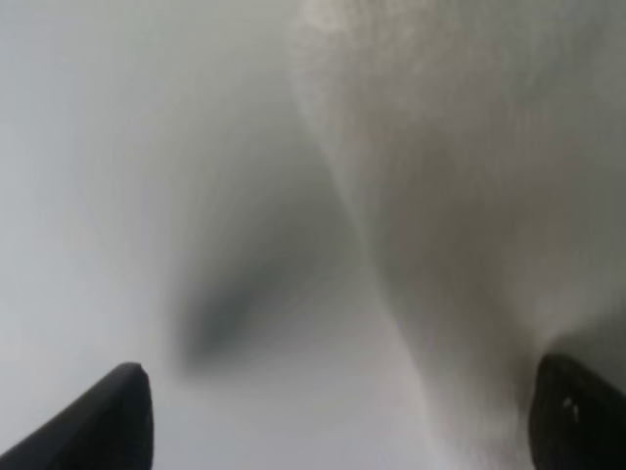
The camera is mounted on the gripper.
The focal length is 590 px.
Question: Is the point at (12, 163) out past 300 mm from the camera? True or false?
Answer: false

Question: From this vantage point, how far off is the point at (161, 36)? Use mm. Number only.
Answer: 96

Question: For this image, determine the depth of the point at (445, 241). Use mm. Number only.
Answer: 112

Question: So how far away from us is the point at (319, 209) in this picture? Use mm. Number only.
Answer: 107

